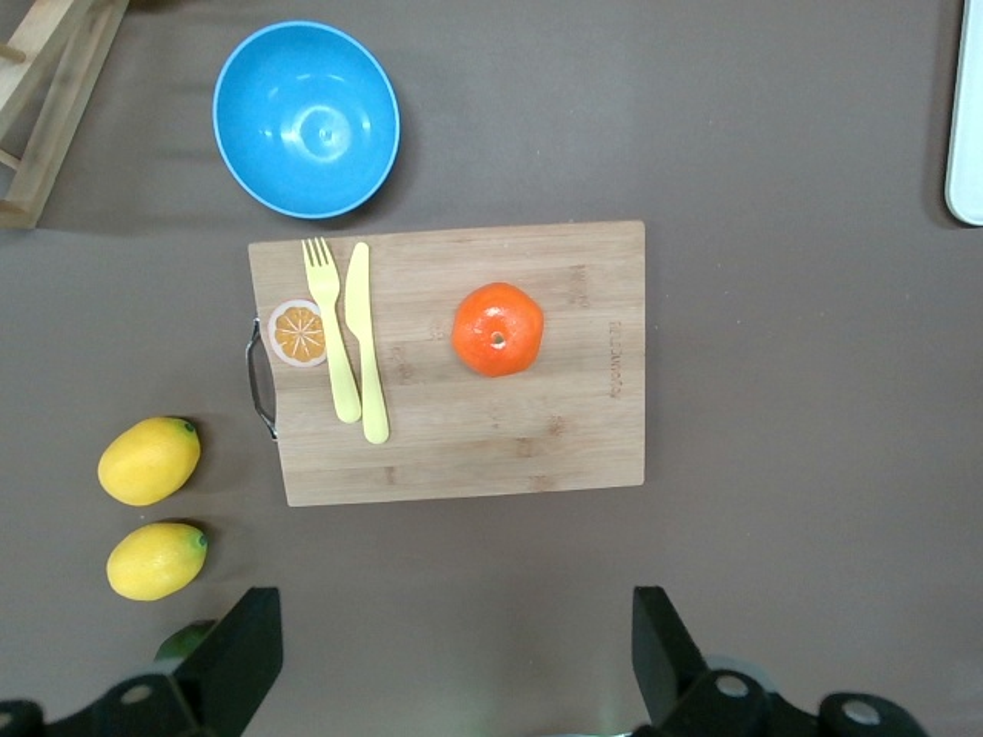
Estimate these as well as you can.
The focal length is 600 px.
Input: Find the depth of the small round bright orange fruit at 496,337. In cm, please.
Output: The depth is 45.7 centimeters.
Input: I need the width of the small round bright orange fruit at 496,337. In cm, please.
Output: Something like 7.0 centimeters.
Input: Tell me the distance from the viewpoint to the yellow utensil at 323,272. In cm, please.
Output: 49.1 centimeters from the camera.
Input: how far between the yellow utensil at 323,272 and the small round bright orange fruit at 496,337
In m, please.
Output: approx 0.157 meters
